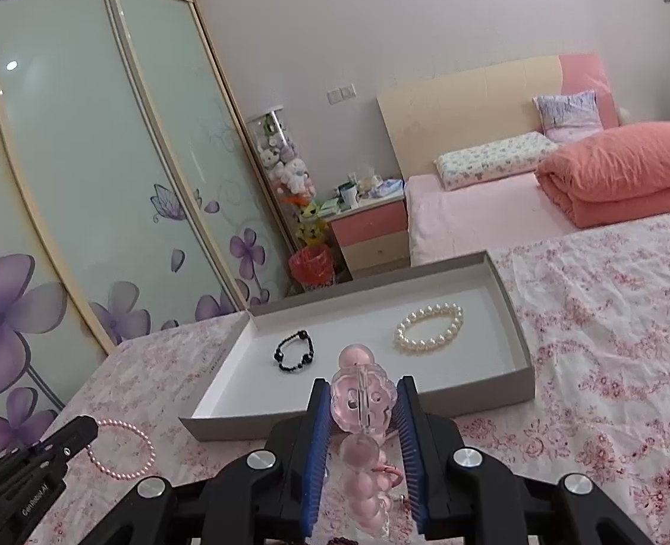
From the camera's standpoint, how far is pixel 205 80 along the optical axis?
6.405 ft

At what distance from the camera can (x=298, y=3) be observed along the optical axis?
1854 millimetres

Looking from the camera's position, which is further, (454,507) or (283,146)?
(283,146)

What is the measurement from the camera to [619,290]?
0.944 feet

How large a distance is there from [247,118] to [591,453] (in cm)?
248.3

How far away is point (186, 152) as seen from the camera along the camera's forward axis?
1674 mm

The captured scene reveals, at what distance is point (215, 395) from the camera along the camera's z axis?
1.255 feet

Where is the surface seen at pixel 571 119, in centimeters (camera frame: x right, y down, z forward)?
(132.4, -90.7, 165.1)

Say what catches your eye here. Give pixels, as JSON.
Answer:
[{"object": "chunky pink bead bracelet", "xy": [362, 408]}]

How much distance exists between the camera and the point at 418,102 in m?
1.968

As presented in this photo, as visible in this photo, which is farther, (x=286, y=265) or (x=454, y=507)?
(x=286, y=265)

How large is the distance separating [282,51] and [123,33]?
41.25 inches

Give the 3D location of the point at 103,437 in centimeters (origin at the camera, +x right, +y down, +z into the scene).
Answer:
(-32.9, 21.9, 39.7)

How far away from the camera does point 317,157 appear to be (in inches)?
90.03

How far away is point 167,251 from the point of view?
4.775ft

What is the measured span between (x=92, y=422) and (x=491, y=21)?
2.465m

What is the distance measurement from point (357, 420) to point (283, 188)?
2.207m

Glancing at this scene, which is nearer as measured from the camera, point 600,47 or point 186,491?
point 186,491
